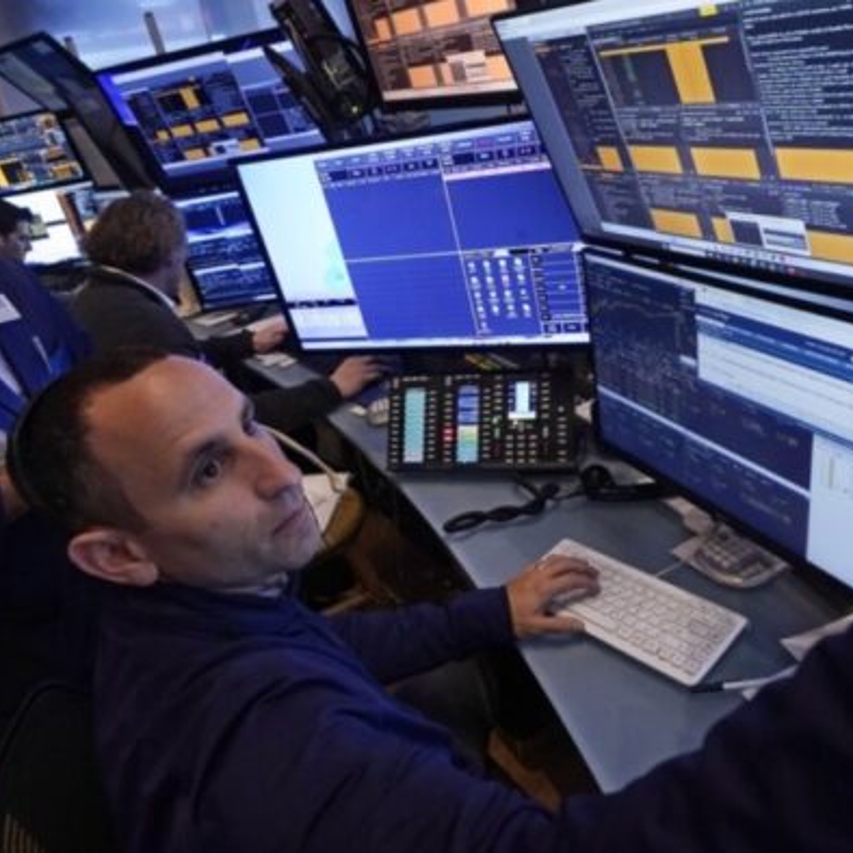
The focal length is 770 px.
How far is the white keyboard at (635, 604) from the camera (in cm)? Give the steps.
Edges: (546, 555), (735, 639)
Real span: about 27.3 cm
Span in pixels = sqrt((735 - 546)^2 + (639 - 555)^2) = 207 px
Depth = focal length * real span / span in pixels = 770 * 27.3 / 207 = 101.6 cm
